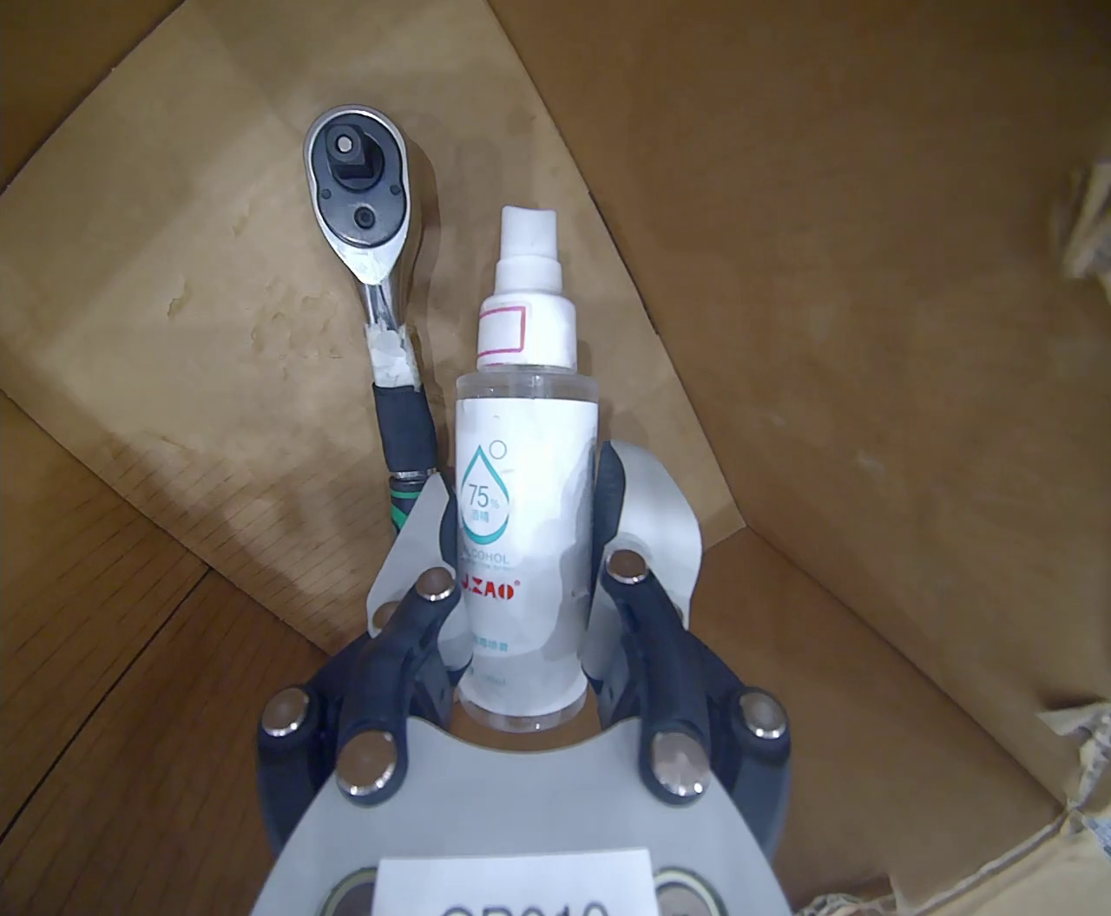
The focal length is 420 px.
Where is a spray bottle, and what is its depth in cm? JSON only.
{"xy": [525, 418], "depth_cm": 10.9}
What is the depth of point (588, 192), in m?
0.155
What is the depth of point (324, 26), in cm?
12.3
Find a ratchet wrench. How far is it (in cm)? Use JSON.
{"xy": [359, 196], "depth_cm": 12.0}
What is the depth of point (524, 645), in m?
0.109
